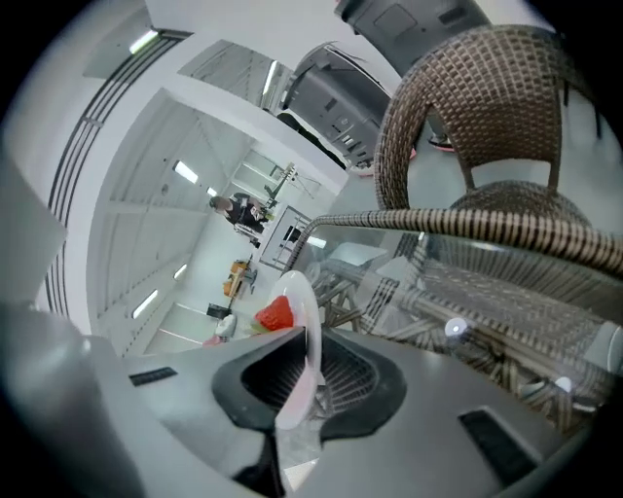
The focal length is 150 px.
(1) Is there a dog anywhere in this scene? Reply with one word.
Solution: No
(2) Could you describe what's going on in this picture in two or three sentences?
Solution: A gripper with dark fingertips is holding the edge of a pale, plate-like disc, with a red object just behind it. Next to it are a glass-topped woven table and a brown wicker chair, with large dark grey cases beyond. In the background is a bright white room with ceiling lights and a person in dark clothing.
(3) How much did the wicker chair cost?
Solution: I can't tell the chair's price from a photo.
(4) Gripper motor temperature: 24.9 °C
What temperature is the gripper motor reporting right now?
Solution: The gripper motor is reporting 24.9 °C.
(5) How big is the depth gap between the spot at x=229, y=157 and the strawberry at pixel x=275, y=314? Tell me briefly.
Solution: by 3.75 meters
